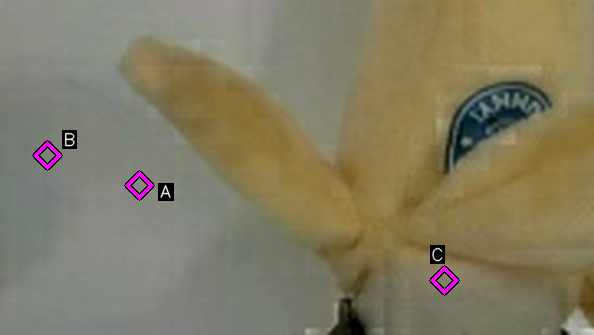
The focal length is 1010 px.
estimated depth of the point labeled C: 16.4 centimeters
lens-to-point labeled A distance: 20.3 centimeters
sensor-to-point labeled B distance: 20.2 centimeters
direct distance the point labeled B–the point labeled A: 1.9 centimeters
